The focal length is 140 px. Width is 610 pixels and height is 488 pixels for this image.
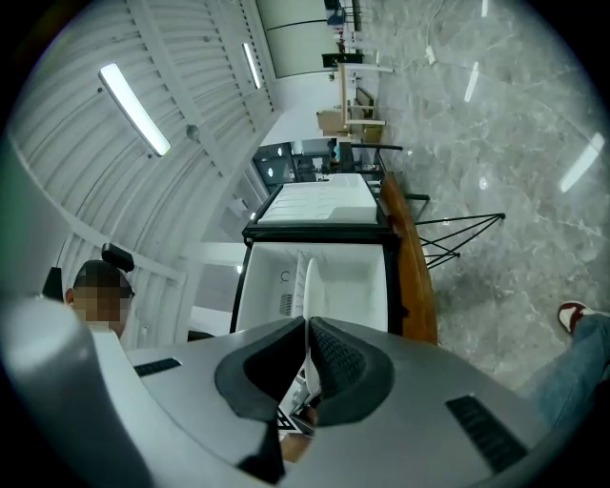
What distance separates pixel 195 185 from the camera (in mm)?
2521

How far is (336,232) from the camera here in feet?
1.465
